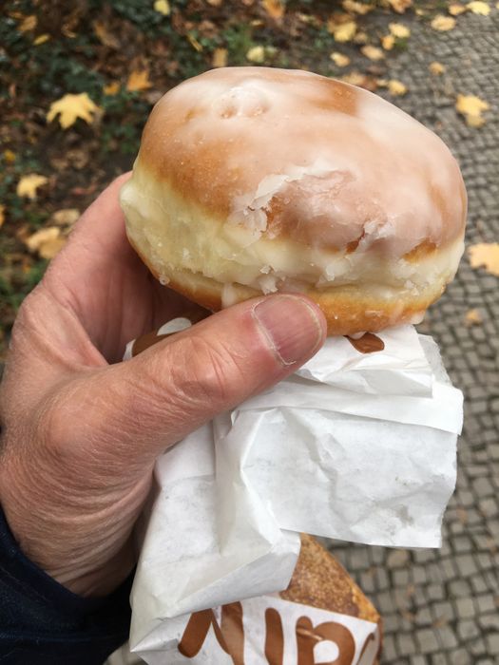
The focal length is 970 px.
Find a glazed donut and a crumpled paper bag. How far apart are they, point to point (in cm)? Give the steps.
Glazed donut: pixel (295, 199), depth ≈ 25.6 cm
Crumpled paper bag: pixel (301, 477), depth ≈ 27.7 cm
Offset in the image plane ≈ 7.7 cm
Depth offset = 27.7 - 25.6 = 2.1 cm
Distance = √(offset in the image plane² + depth offset²) = √(7.7² + 2.1²) = 8.0 cm
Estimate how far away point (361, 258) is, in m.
0.26
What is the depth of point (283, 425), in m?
0.28
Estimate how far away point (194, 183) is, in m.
0.26
